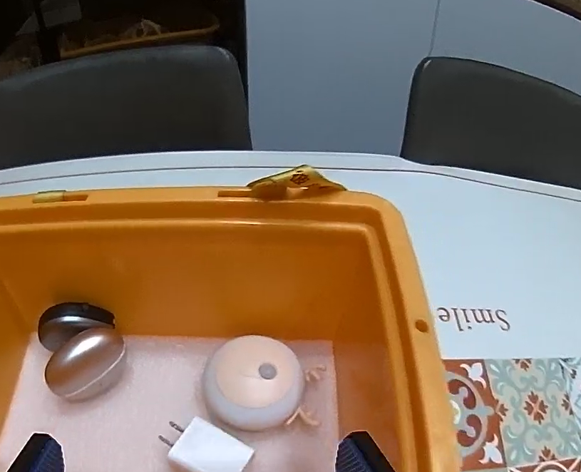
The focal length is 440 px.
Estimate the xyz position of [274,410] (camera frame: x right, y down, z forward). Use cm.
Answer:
(-0.8, 11.3, 27.1)

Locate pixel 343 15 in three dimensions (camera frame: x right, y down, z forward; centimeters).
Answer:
(12.3, -44.4, 80.4)

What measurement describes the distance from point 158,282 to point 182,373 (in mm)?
77

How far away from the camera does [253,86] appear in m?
0.879

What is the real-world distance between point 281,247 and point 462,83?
430 mm

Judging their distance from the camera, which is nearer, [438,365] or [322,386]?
[438,365]

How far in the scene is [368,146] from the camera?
1023 mm

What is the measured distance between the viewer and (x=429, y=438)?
159 millimetres

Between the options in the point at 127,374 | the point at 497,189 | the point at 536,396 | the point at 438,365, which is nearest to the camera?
the point at 438,365

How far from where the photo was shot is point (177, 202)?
25.4 centimetres

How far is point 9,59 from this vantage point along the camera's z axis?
35.14 inches

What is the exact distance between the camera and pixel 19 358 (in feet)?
0.980

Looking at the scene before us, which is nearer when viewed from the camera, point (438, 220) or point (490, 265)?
point (490, 265)

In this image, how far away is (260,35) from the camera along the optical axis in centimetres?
80.7

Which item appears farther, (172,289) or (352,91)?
(352,91)

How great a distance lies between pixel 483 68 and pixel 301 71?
41.7cm

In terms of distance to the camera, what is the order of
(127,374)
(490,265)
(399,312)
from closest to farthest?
(399,312) < (127,374) < (490,265)

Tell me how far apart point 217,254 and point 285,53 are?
2.247 ft

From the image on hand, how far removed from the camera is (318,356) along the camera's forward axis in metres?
0.333

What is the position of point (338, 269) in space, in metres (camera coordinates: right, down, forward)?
(0.031, 0.021, 0.287)

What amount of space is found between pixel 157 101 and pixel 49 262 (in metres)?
0.350

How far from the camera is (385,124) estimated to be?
0.990 m

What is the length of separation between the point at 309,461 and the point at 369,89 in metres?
0.824
